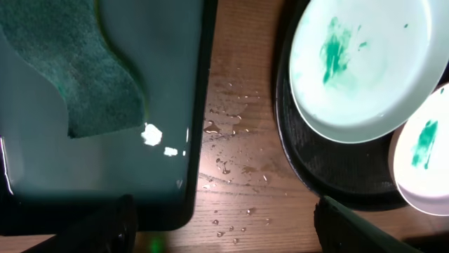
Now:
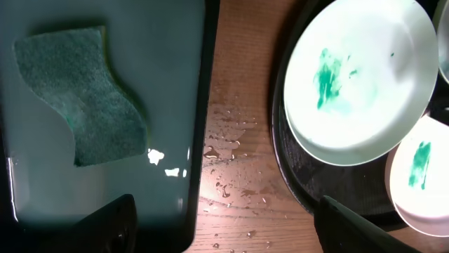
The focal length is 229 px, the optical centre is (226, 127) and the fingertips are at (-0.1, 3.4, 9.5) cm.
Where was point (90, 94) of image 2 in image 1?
[82, 60]
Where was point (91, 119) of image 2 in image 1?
[84, 87]
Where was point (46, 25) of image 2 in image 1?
out of view
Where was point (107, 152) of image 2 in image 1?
[102, 123]
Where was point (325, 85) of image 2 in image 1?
[332, 57]
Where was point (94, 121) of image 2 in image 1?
[87, 89]
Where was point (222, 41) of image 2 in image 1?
[225, 6]
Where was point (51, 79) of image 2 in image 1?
[39, 41]
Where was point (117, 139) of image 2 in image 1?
[113, 109]
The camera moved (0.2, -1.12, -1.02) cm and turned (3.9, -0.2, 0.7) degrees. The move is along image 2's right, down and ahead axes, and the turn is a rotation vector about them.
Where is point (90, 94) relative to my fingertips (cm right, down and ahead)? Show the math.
Same point in image 1: (82, 60)
Lens distortion: small
Corrected for the turn = (82, 60) rotated by (-3.9, 0.2, -0.7) degrees = (85, 78)
Parallax in y = 78 − 94 = -16 px
Pixels from centre = 78 − 127 = -49 px
Depth = (focal length × move down − pixels from centre × move ahead) / parallax = (229 × (-1.12) − (-49) × (-1.02)) / (-16) = (-256.48 − 49.98) / (-16) = -306.46 / (-16) = 19.2 cm
Right of the camera ≈ -11.6 cm
Down from the camera ≈ -2.7 cm
Offset = (right, down, depth) − fingertips = (-11.6, -2.7, 19.2) − (-0.1, 3.4, 9.5) = (-11.5, -6.1, 9.7) cm
Between the fingers? no
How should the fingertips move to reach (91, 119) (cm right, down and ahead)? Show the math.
Same point in image 1: (84, 87)
Lens distortion: small
Corrected for the turn = (84, 87) rotated by (-3.9, 0.2, -0.7) degrees = (86, 105)
Parallax in y = 105 − 119 = -14 px
Pixels from centre = 105 − 127 = -22 px
Depth = (focal length × move down − pixels from centre × move ahead) / parallax = (229 × (-1.12) − (-22) × (-1.02)) / (-14) = (-256.48 − 22.44) / (-14) = -278.92 / (-14) = 19.9 cm
Right of the camera = (x − centre x) × depth / focal length = (91 − 226) × 19.9 / 229 = -11.7 cm
Down from the camera = (y − centre y) × depth / focal length = (119 − 127) × 19.9 / 229 = -0.7 cm
Offset = (right, down, depth) − fingertips = (-11.7, -0.7, 19.9) − (-0.1, 3.4, 9.5) = (-11.6, -4.1, 10.4) cm
Between the fingers? no
